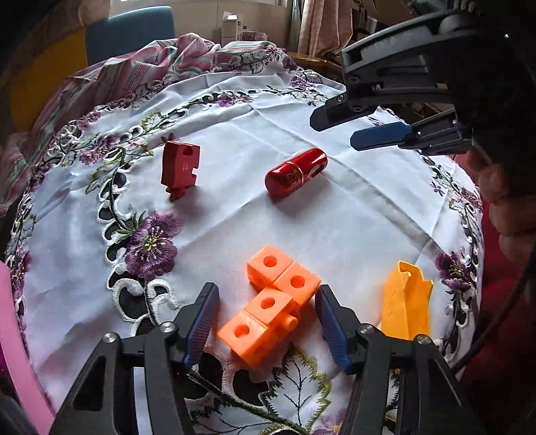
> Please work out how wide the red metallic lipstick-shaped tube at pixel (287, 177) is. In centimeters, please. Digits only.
2.4
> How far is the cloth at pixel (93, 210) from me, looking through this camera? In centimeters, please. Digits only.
14.8
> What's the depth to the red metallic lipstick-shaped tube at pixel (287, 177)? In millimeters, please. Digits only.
159
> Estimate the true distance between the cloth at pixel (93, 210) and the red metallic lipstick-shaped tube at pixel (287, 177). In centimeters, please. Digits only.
18.7
